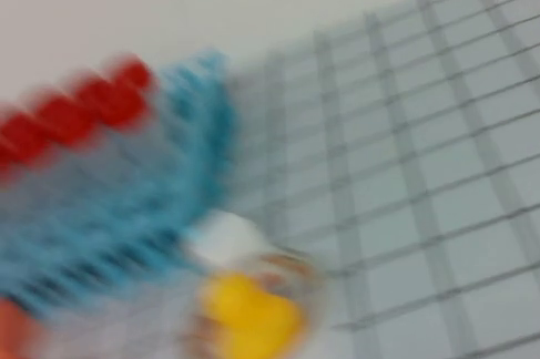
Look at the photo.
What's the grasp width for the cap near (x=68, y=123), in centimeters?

About 2.2 cm, judging by the image.

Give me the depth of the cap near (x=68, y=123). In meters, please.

0.352 m, roughly.

